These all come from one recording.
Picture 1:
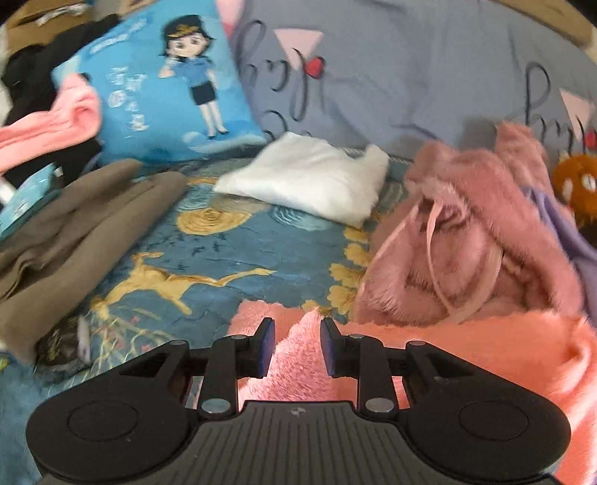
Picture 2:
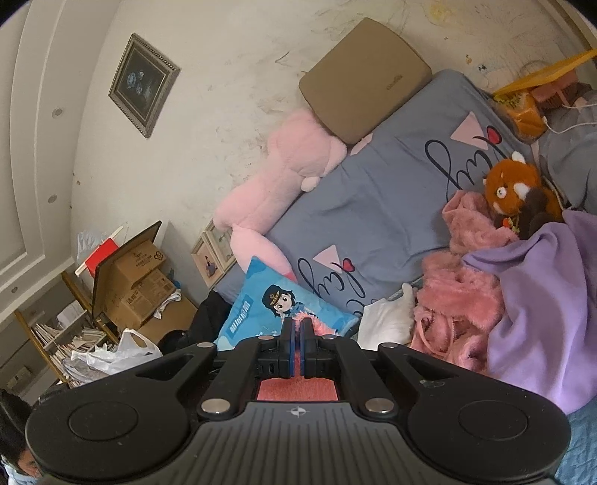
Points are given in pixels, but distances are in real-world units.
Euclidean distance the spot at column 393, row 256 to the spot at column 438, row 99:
47.5 cm.
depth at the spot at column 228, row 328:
96.8 cm.
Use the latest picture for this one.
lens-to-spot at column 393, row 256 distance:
78.4 cm.
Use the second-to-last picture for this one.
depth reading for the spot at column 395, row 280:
20.5 cm.
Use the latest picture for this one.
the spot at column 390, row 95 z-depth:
64.6 cm.
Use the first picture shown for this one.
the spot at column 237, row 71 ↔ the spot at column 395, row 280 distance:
48.6 cm.
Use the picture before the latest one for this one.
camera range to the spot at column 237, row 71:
43.7 cm.
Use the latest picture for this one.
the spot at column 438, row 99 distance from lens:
57.4 cm.
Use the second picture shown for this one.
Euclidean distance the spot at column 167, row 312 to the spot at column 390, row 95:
139.1 cm.
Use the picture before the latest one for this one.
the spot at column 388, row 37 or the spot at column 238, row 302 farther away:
The spot at column 388, row 37.
